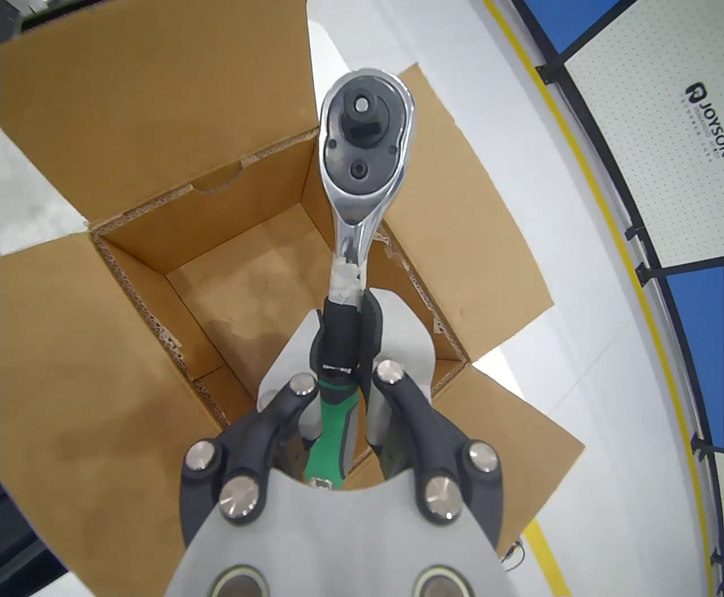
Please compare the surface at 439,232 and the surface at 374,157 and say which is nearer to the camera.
the surface at 374,157

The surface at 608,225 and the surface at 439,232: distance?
82.5 in

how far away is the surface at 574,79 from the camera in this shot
60.4 in

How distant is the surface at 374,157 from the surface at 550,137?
84.9 in

